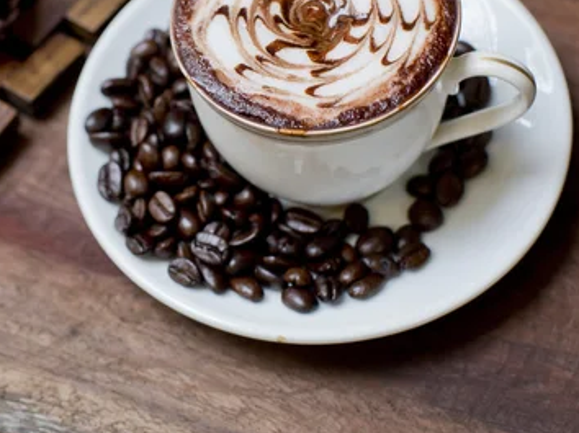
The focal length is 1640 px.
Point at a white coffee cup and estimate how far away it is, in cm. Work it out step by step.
Pixel: (362, 141)
Edge pixels: (231, 164), (532, 95)
Size in pixels = sqrt((532 - 231)^2 + (164 - 95)^2) = 309 px
Actual size: about 8.8 cm
Distance = focal length * actual size / size in pixels = 1640 * 8.8 / 309 = 46.7 cm
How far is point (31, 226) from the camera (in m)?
0.52
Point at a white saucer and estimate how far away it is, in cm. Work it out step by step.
Pixel: (452, 245)
Edge pixels: (79, 201), (565, 172)
Size in pixels = sqrt((565 - 79)^2 + (201 - 172)^2) = 487 px
Actual size: about 14.4 cm
Distance = focal length * actual size / size in pixels = 1640 * 14.4 / 487 = 48.5 cm
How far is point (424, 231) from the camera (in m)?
0.49
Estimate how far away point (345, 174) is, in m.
0.47
